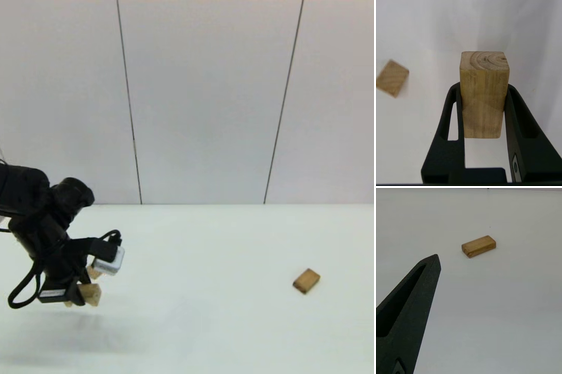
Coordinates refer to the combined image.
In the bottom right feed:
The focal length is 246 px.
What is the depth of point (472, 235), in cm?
54.4
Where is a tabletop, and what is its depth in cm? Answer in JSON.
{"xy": [532, 330], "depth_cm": 37.1}
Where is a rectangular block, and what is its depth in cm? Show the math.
Pixel: (479, 246)
Edges: (463, 252), (495, 240)
Span in the image = sqrt((495 - 463)^2 + (252 - 240)^2) = 34 px
Physical span ≈ 7.0 cm
Depth = focal length * physical span / span in the image = 246 * 7.0 / 34 = 50.6 cm
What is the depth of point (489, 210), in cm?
61.8
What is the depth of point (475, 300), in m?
0.412
